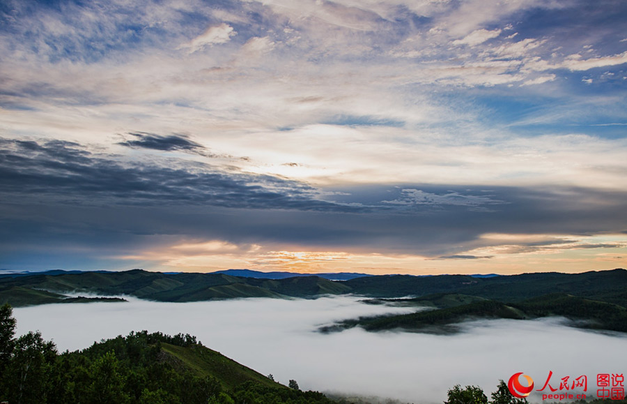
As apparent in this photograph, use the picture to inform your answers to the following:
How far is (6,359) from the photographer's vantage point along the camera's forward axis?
6206 cm

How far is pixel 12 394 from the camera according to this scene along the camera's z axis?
6041 centimetres

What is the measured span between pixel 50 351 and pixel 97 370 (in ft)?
30.4

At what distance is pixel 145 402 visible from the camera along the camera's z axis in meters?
71.5

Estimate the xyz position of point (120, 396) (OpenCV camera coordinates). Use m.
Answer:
(-32.54, 32.84, 68.56)

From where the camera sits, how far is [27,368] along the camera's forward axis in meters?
61.8

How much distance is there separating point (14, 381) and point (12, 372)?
1365mm

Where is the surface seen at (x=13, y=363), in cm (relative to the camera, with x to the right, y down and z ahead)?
(-4607, 2483, 6234)

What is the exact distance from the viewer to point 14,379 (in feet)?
199

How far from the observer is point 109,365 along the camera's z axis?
240ft

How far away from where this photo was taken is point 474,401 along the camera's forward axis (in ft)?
218

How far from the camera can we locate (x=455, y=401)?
66.6 metres

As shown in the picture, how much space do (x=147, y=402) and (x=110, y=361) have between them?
10849mm

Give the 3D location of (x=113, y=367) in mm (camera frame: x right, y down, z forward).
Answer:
(-36119, 29775, 73188)

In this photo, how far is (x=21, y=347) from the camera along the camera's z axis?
207 ft
